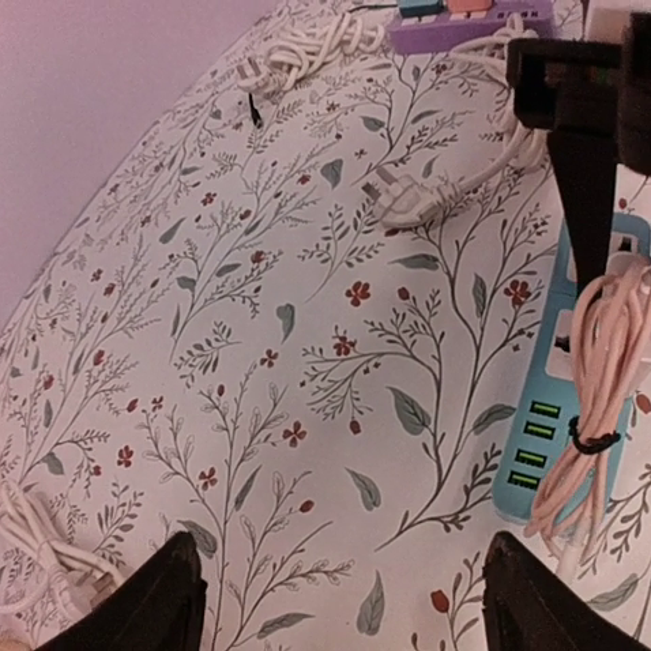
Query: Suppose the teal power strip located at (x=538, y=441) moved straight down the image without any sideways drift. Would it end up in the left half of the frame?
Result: no
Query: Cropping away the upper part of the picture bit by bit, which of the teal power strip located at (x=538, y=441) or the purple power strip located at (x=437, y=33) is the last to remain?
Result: the teal power strip
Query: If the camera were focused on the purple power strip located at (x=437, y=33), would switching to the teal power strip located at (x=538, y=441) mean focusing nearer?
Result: yes
